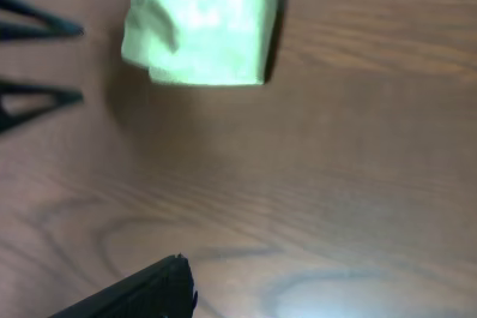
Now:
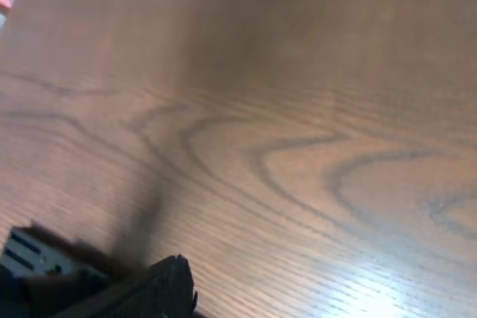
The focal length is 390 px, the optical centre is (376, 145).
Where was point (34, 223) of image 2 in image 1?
out of view
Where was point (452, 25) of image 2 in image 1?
[391, 137]
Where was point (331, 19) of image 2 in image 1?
[266, 117]
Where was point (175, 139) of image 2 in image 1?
[85, 239]
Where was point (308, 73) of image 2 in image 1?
[241, 175]
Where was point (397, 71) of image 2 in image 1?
[335, 181]
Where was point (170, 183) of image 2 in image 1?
[76, 292]
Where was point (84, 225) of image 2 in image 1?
out of view
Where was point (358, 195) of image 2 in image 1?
[294, 317]
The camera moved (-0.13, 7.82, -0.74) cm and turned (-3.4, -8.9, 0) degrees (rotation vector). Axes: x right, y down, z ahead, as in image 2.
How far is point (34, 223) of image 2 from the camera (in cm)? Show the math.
Match in image 1: out of view, so can't triangulate
Estimated depth ~ 52.1 cm
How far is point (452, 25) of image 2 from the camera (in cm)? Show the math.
Match in image 1: (391, 137)
Lens distortion: small
With the camera's turn undone = (391, 137) rotated by (3.4, 8.9, 0) degrees = (453, 113)
Parallax in y = 113 - 25 = 88 px
Pixels from centre = 113 - 145 = -32 px
Depth = (focal length * move down - pixels from centre * move ahead) / parallax = (390 * 7.82 - (-32) * (-0.74)) / 88 = (3049.8 - 23.68) / 88 = 3026.12 / 88 = 34.4 cm
